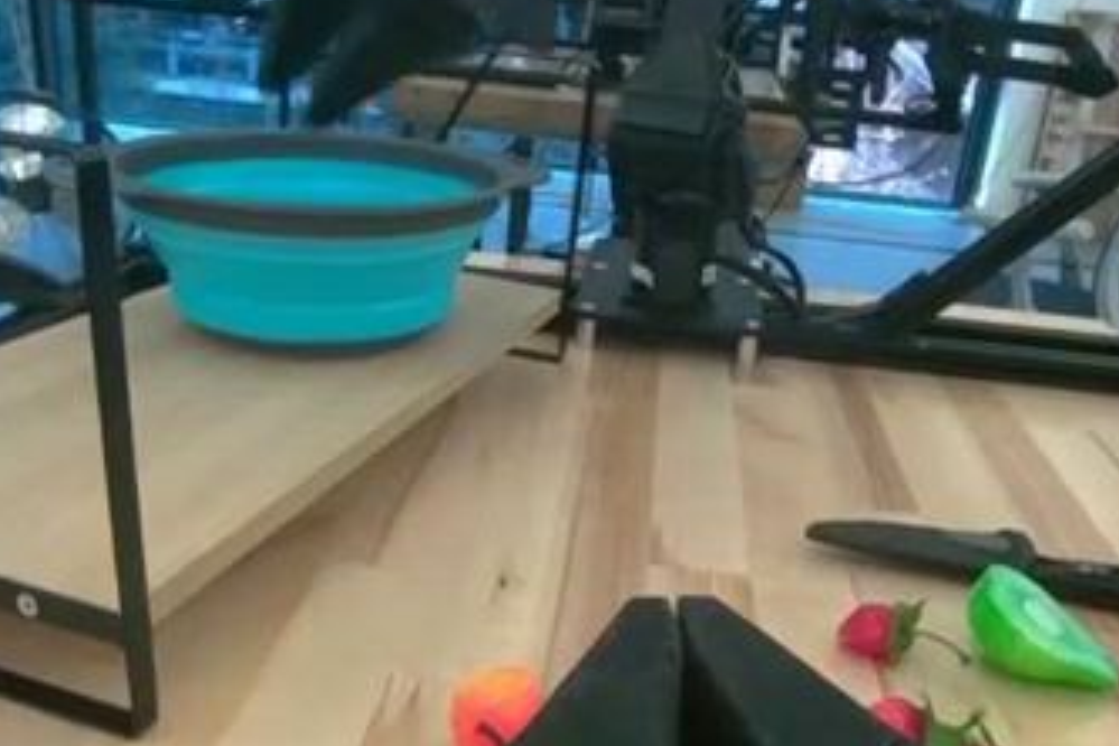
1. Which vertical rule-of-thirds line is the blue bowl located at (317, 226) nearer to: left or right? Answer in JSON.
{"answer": "left"}
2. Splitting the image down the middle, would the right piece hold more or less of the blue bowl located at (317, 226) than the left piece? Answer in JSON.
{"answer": "less"}
